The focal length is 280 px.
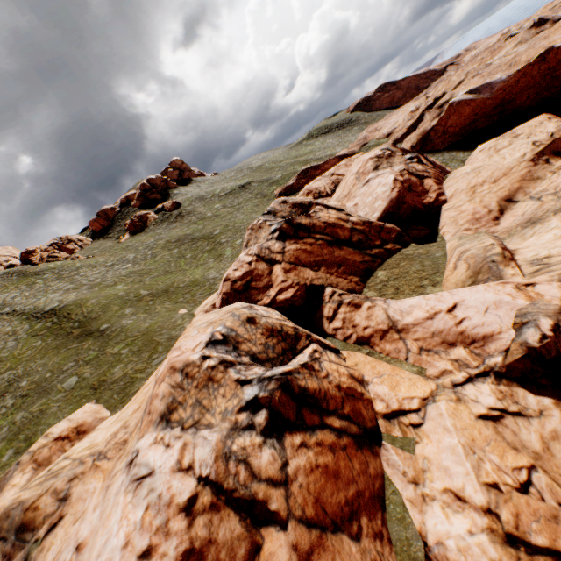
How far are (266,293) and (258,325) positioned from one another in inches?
255

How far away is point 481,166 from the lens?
26.0m

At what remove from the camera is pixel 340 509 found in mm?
9453

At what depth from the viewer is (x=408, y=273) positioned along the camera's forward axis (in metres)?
21.2

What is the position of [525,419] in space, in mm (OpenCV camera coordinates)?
(9724, 5514, 11133)

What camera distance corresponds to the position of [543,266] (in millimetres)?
14945

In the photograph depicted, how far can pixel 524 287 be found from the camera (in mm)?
13742

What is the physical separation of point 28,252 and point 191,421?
214 feet

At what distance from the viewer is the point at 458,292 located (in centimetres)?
1588

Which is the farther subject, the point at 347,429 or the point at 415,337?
the point at 415,337

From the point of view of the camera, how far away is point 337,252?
75.4 feet

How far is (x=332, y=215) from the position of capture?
25.2m

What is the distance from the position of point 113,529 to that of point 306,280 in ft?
53.4

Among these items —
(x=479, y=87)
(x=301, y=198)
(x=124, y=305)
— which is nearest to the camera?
(x=301, y=198)

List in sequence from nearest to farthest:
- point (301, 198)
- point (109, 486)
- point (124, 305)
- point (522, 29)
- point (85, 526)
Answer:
1. point (85, 526)
2. point (109, 486)
3. point (301, 198)
4. point (124, 305)
5. point (522, 29)

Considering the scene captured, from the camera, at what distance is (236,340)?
45.2 ft

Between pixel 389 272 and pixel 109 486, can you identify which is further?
pixel 389 272

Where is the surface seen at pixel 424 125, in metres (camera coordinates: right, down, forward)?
(21.51, -23.08, 41.84)

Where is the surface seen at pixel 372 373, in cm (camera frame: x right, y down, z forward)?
(497, 507, 1523)

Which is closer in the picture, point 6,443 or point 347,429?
point 347,429

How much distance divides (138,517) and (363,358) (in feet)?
41.4

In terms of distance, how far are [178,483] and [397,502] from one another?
8.21m

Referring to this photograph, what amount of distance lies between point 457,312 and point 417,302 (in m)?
2.49
